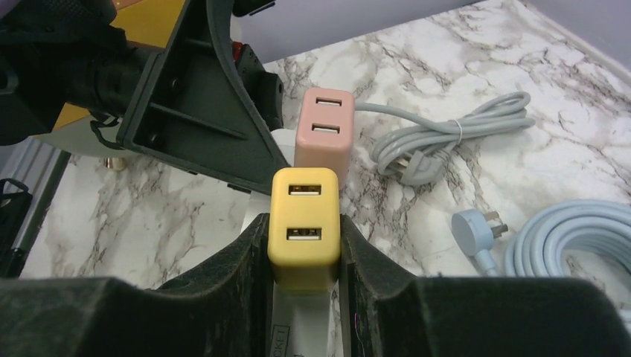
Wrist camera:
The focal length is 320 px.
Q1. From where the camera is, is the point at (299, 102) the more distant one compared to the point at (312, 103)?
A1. yes

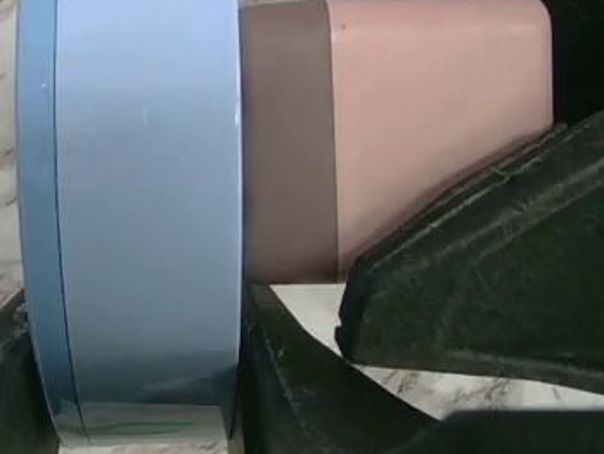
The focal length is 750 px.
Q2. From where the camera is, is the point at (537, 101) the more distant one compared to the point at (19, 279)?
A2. no

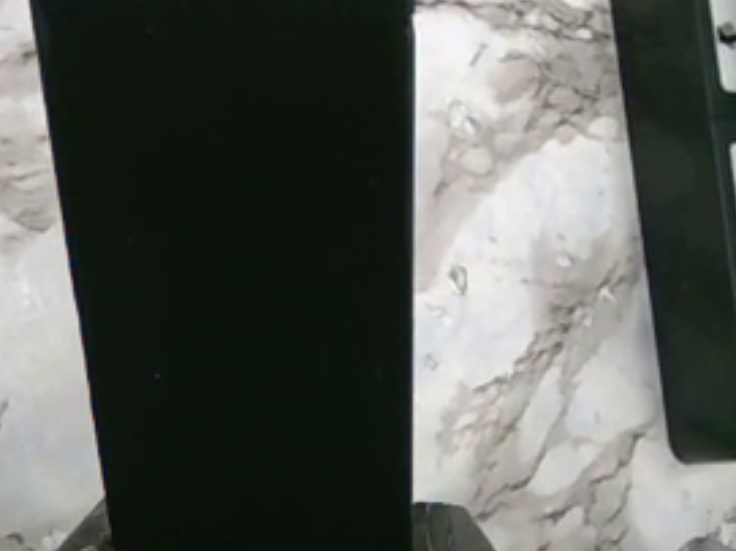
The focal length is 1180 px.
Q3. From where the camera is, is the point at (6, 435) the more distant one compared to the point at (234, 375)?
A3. yes

